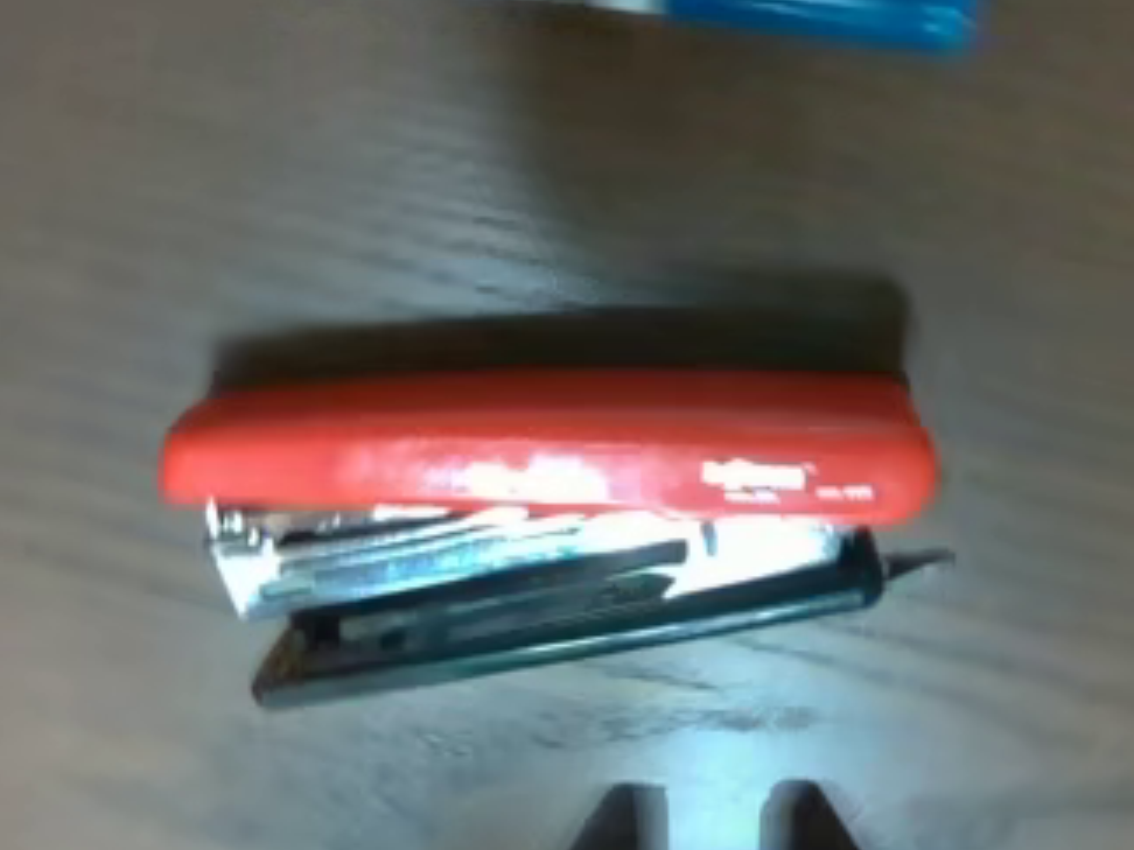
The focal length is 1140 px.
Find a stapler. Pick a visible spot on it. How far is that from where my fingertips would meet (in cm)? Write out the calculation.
Where the fingertips would meet: pixel (692, 844), depth ≈ 9.5 cm
Stapler: pixel (481, 522), depth ≈ 15.7 cm
Forward = object depth - fingertip depth = 15.7 - 9.5 = 6.2 cm
Right of the fingertips ≈ -3.0 cm
Down from the fingertips ≈ -2.3 cm
Total distance = √(forward² + right² + down²) = √(6.2² + (-3.0)² + (-2.3)²) = 7.3 cm
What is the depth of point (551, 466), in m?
0.150
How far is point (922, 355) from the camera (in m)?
0.168
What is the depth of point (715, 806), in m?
0.195
